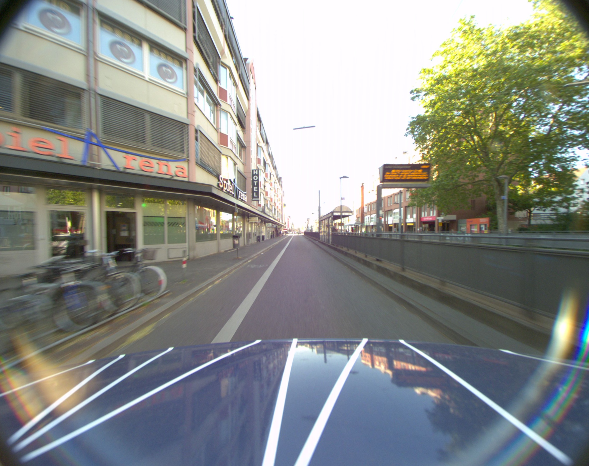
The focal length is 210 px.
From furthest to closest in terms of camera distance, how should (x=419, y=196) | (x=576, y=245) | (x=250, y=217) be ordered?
(x=419, y=196) → (x=250, y=217) → (x=576, y=245)

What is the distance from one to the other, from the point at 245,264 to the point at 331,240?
769 centimetres

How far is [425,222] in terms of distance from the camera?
125ft

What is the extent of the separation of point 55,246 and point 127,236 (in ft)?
8.38

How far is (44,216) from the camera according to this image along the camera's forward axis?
22.4 feet

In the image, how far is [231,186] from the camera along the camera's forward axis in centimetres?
1260

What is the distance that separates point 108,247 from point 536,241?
72.7ft

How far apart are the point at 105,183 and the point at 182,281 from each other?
437 cm

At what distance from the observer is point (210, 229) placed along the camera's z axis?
40.8ft

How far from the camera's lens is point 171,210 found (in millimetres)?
9463

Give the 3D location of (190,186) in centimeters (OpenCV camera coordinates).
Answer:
(-454, -211, 892)

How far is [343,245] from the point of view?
1195 cm

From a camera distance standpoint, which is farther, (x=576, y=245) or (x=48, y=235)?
(x=576, y=245)

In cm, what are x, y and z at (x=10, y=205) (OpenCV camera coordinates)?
(-878, -92, 637)

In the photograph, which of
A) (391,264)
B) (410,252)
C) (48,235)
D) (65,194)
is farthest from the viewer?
(65,194)

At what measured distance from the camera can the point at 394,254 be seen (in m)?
5.62

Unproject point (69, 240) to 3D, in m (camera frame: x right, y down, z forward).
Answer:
(-9.26, 0.21, 8.46)

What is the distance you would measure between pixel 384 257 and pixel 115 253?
11388mm

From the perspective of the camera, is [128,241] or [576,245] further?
[576,245]

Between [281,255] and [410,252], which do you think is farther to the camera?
[281,255]

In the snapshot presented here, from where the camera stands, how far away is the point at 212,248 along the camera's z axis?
40.9ft

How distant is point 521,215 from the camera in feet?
110

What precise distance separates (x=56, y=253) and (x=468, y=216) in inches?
1762
